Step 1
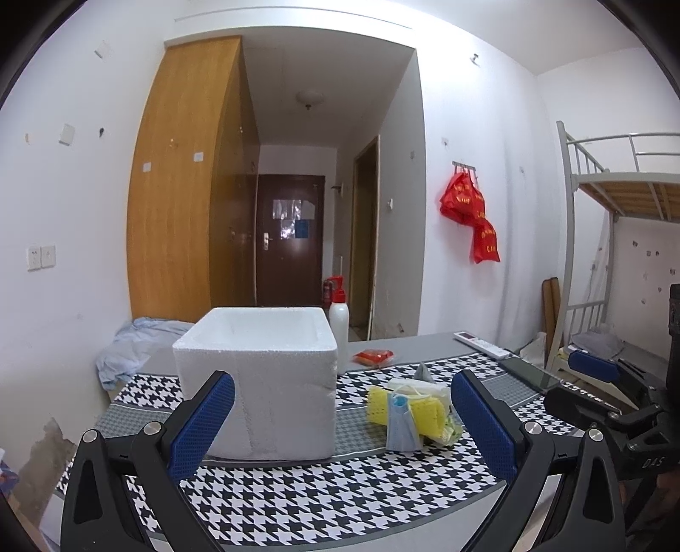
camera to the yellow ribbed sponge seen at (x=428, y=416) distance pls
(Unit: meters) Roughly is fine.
Depth: 0.3 m.
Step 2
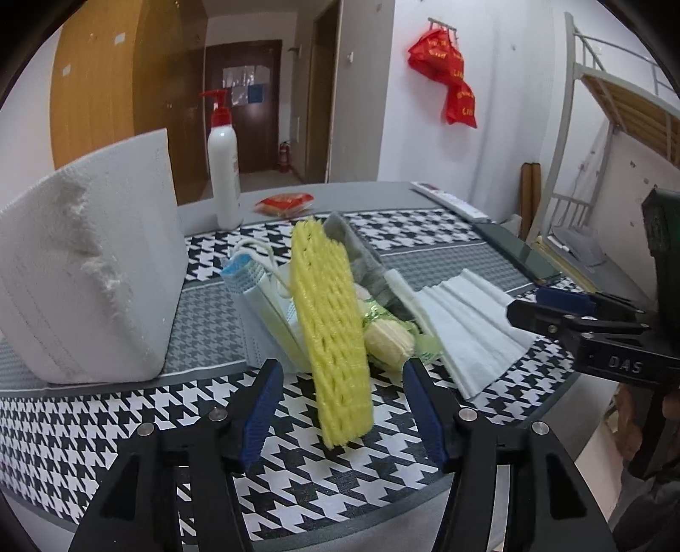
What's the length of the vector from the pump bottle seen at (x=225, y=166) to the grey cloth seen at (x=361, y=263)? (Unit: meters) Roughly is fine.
Roughly 0.2 m in a straight line.
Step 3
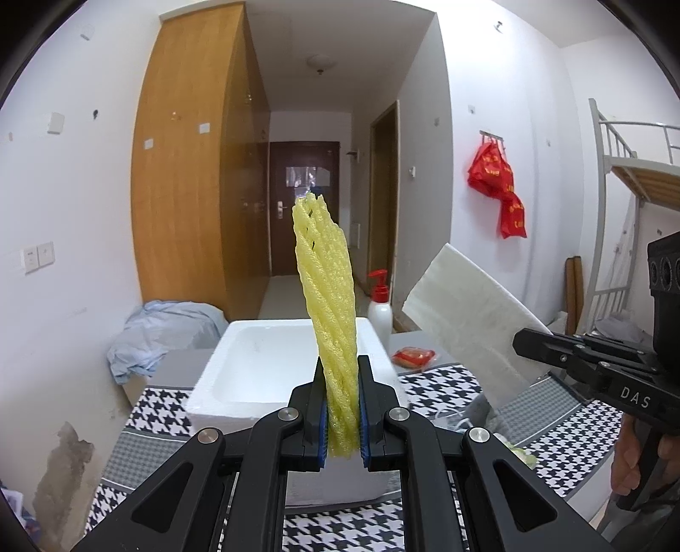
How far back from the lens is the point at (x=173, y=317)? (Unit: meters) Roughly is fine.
Somewhere near 1.2 m.
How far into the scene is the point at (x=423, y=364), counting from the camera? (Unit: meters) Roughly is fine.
Somewhere near 0.5 m.
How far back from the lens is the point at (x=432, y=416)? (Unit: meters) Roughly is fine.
About 0.4 m.
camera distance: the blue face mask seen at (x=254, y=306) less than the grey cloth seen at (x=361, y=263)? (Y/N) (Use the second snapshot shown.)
Y.
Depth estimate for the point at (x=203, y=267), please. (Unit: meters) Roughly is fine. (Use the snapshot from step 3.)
Depth: 1.3 m.
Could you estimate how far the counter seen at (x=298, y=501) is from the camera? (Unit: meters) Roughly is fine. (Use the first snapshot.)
It's 0.2 m away.
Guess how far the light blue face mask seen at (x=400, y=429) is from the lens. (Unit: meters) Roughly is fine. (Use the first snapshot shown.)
0.3 m or so.
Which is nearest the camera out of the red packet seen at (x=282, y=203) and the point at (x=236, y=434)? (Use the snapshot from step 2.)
Going with the point at (x=236, y=434).
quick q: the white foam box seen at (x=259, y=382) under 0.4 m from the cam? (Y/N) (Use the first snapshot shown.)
Y.
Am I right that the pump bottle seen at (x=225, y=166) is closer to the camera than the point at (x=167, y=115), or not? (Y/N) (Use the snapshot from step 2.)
Y.
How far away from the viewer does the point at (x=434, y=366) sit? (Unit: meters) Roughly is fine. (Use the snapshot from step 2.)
0.2 m, roughly.
